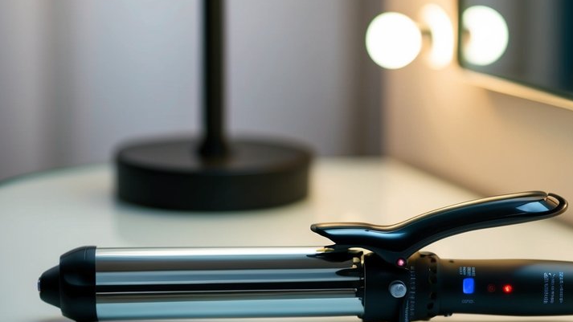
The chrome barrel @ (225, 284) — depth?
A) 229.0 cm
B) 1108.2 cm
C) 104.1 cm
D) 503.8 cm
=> C)
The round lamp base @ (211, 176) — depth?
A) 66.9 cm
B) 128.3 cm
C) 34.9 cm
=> B)
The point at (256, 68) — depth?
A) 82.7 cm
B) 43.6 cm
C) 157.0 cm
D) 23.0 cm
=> C)
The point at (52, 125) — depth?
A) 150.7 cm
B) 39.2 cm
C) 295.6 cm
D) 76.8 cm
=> A)
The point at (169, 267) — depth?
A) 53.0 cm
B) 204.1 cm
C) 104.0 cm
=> C)
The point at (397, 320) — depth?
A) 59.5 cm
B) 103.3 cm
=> B)
